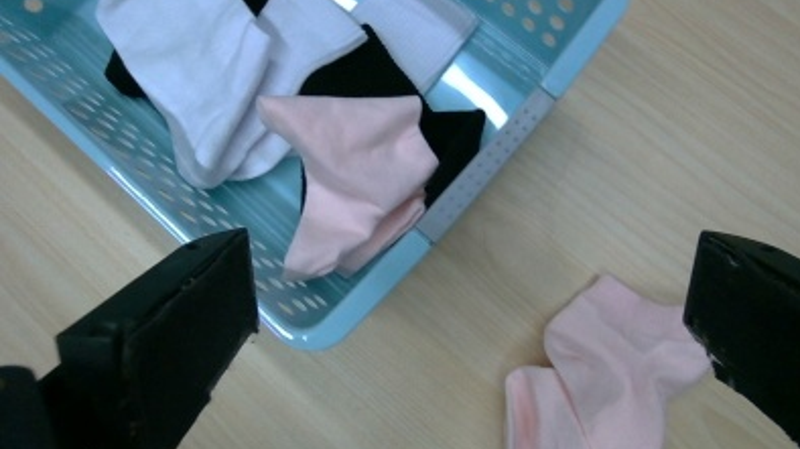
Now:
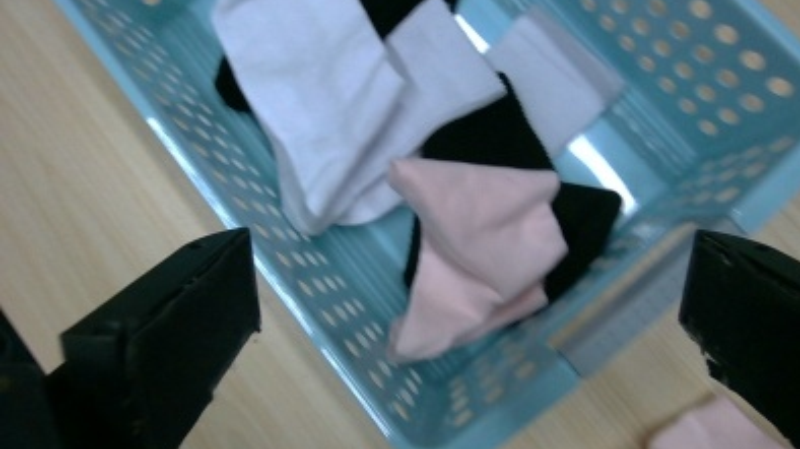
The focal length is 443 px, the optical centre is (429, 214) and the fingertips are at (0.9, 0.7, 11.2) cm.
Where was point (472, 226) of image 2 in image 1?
[342, 148]
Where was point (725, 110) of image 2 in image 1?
[553, 18]
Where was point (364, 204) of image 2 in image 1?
[257, 157]
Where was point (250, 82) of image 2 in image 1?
[138, 66]
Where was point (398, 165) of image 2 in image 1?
[264, 101]
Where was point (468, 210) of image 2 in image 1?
[335, 134]
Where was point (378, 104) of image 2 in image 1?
[250, 61]
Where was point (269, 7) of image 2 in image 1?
[151, 1]
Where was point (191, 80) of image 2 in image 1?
[83, 74]
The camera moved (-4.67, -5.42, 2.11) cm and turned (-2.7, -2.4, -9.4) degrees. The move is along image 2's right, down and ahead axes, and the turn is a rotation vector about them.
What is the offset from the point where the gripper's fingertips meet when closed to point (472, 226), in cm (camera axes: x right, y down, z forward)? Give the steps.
Match in image 1: (342, 148)
Lens distortion: small
Corrected for the turn = (342, 148) rotated by (2.7, 2.4, 9.4) degrees = (374, 115)
Disparity in y = 115 - 226 = -111 px
Pixels from centre = 115 - 214 = -99 px
Depth = (focal length × move down - pixels from centre × move ahead) / disparity = (443 × (-5.42) - (-99) × 2.11) / (-111) = (-2401.06 - (-208.89)) / (-111) = -2192.17 / (-111) = 19.7 cm
Right of the camera = (x - centre x) × depth / focal length = (472 - 429) × 19.7 / 443 = 1.9 cm
Down from the camera = (y - centre y) × depth / focal length = (226 - 214) × 19.7 / 443 = 0.5 cm
From the fingertips = (right, down, depth) - fingertips = (1.9, 0.5, 19.7) - (0.9, 0.7, 11.2) = (1.0, -0.2, 8.5) cm
Between the fingers? no
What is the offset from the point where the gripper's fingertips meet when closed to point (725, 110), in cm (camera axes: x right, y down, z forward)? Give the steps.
Match in image 1: (553, 18)
Lens distortion: small
Corrected for the turn = (553, 18) rotated by (2.7, 2.4, 9.4) degrees = (609, 15)
Disparity in x = 609 - 725 = -116 px
Pixels from centre = 609 - 429 = 180 px
Depth = (focal length × move right - pixels from centre × move ahead) / disparity = (443 × (-4.67) - 180 × 2.11) / (-116) = (-2068.81 - 379.8) / (-116) = -2448.61 / (-116) = 21.1 cm
Right of the camera ≈ 14.3 cm
Down from the camera ≈ -5.0 cm
From the fingertips = (right, down, depth) - fingertips = (14.3, -5.0, 21.1) - (0.9, 0.7, 11.2) = (13.4, -5.7, 9.9) cm
Between the fingers? no
